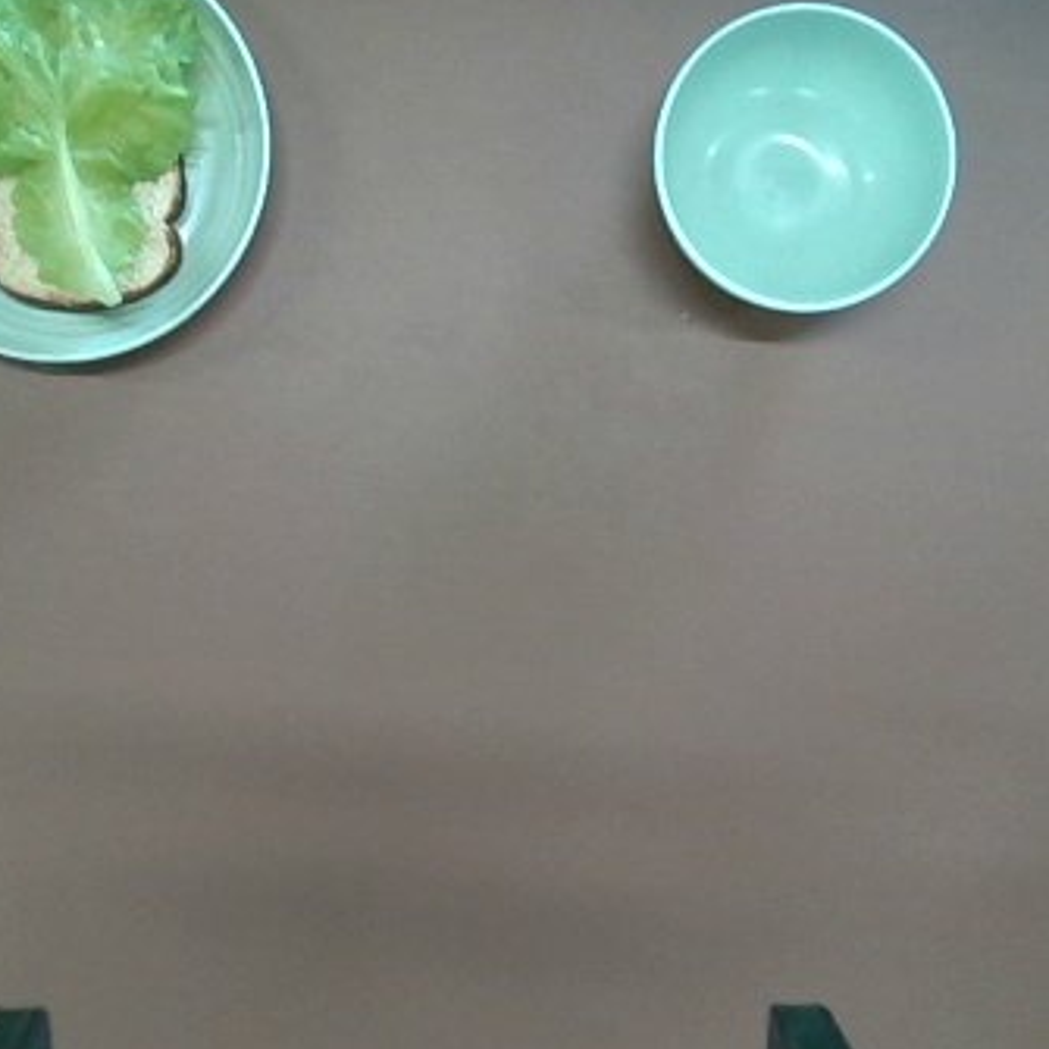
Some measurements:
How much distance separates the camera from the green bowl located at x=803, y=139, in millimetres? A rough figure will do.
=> approximately 564 mm
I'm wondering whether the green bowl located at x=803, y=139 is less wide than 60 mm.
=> no
